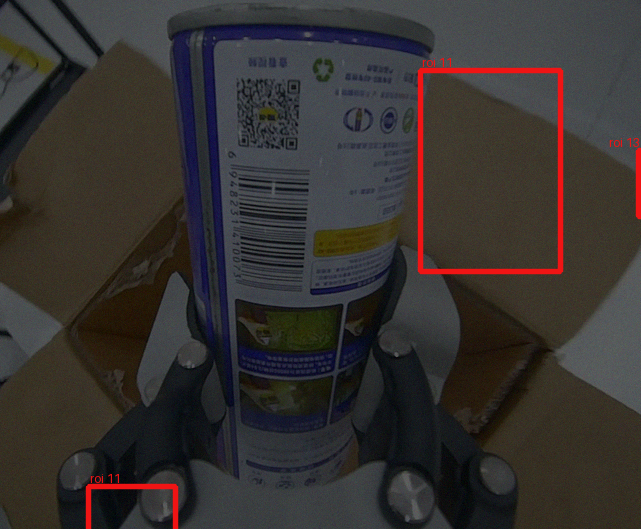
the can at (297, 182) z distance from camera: 70 millimeters
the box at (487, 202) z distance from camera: 249 millimeters
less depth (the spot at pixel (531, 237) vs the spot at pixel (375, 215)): the spot at pixel (375, 215)
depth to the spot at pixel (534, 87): 1191 millimeters
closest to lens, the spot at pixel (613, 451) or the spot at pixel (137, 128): the spot at pixel (613, 451)
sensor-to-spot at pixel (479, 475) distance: 71 millimeters
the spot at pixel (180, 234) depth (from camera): 333 millimeters
